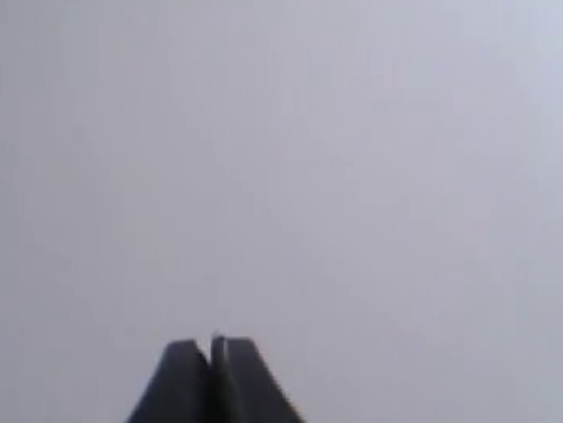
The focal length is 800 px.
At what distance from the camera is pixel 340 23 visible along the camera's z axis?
420 millimetres

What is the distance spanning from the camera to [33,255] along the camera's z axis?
40.1cm

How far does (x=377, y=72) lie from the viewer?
0.421m

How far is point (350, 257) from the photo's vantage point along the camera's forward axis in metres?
0.418

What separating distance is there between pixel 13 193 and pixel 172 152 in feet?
0.275

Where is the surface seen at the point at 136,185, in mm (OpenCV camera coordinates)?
(-75, -13, 408)

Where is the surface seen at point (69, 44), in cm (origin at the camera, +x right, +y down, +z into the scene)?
(-11.0, -8.6, 40.5)

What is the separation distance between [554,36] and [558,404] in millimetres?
187

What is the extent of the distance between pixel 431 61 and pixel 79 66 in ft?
0.599

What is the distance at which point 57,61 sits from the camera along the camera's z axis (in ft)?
1.327

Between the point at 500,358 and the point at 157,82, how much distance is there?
0.735 feet

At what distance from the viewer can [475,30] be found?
42.6cm

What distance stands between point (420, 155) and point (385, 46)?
0.059 m

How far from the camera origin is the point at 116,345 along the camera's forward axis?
404 millimetres

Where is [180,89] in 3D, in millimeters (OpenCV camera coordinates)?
(-52, -63, 411)

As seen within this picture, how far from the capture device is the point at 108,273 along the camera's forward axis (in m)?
0.405

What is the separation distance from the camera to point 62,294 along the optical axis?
40.2 cm

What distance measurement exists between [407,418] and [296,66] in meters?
0.188
